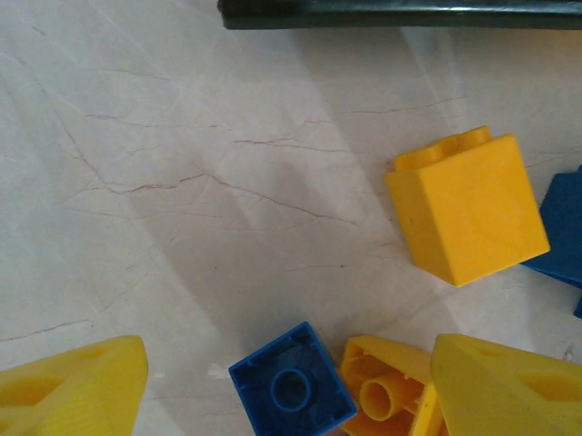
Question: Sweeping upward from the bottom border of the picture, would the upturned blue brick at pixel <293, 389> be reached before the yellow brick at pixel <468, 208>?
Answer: yes

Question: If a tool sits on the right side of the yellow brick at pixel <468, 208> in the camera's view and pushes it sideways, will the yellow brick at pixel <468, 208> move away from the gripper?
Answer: no

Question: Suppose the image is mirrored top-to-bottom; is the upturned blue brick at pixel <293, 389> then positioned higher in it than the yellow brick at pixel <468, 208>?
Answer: yes

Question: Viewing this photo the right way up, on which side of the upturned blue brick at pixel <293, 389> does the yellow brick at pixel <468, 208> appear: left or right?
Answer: right

